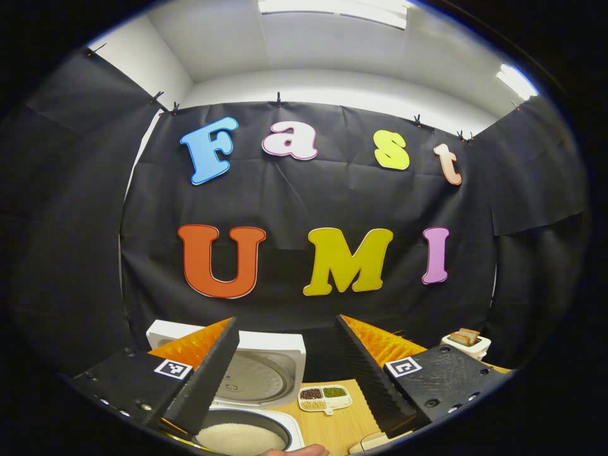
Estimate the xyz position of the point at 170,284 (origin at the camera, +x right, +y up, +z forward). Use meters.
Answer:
(-0.475, -0.227, 0.581)

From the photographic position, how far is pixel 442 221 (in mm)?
742

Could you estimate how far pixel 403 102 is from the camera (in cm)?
92.3

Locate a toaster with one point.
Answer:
[465,344]

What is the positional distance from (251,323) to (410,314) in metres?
0.652

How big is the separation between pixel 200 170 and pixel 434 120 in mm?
1363

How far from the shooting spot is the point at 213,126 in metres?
0.716

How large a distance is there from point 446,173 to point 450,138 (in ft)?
1.148

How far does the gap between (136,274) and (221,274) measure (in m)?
0.351

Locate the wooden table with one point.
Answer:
(341, 427)

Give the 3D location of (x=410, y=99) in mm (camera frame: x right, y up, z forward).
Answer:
(734, 975, 946)

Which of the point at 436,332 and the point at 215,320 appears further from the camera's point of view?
the point at 436,332

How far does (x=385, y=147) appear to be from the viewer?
2.509 feet

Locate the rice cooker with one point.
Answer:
[258, 405]

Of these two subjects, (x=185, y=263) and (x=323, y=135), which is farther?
(x=323, y=135)

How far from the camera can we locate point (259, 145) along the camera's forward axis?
73.0 centimetres

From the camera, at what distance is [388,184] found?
726 mm

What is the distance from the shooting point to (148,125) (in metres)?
0.608

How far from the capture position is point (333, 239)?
2.284 feet
